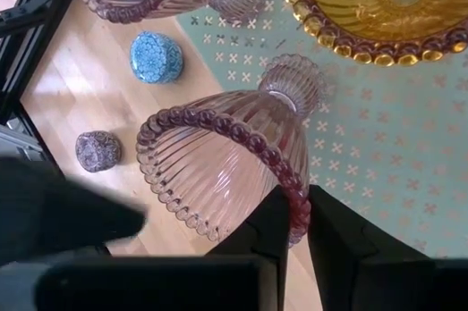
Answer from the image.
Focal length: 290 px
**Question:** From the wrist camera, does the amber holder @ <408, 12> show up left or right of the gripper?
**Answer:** Right.

